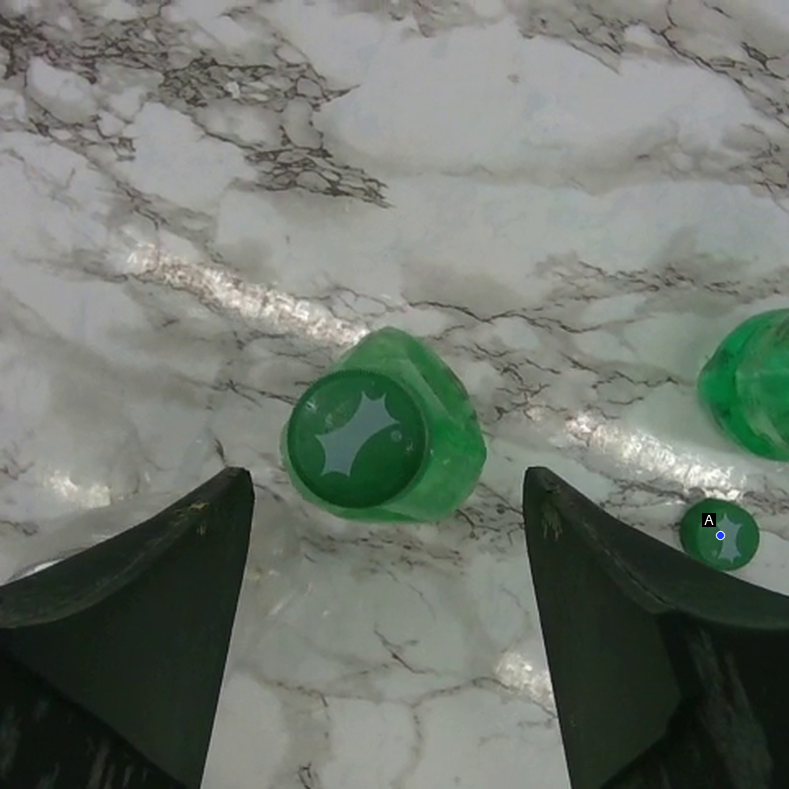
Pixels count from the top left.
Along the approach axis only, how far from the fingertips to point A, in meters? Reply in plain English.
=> That'd be 0.048 meters.
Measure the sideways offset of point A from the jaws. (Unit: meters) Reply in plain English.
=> Estimate: 0.136 meters to the right.
